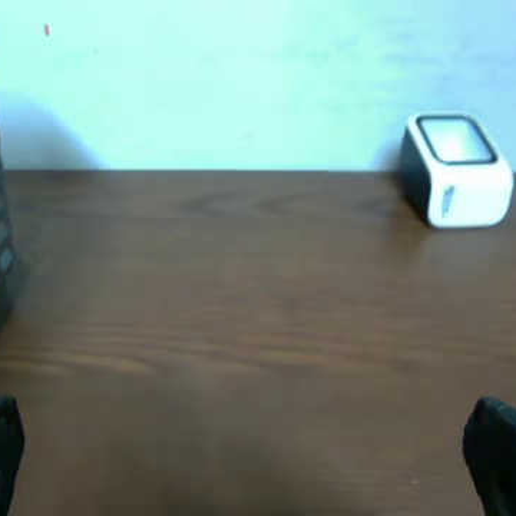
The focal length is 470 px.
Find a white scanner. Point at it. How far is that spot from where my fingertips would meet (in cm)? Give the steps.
Where the fingertips would meet: at (234, 423), depth ~ 9.5 cm
White scanner: at (459, 171), depth ~ 44.8 cm
Ahead = object depth - fingertip depth = 44.8 - 9.5 = 35.3 cm
Right of the fingertips ~ 21.3 cm
Down from the fingertips ~ -11.9 cm
Distance = sqrt(ahead**2 + right**2 + down**2) = sqrt(35.3**2 + 21.3**2 + (-11.9)**2) = 42.9 cm
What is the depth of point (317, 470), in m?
0.254
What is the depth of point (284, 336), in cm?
34.2
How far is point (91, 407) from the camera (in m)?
0.285
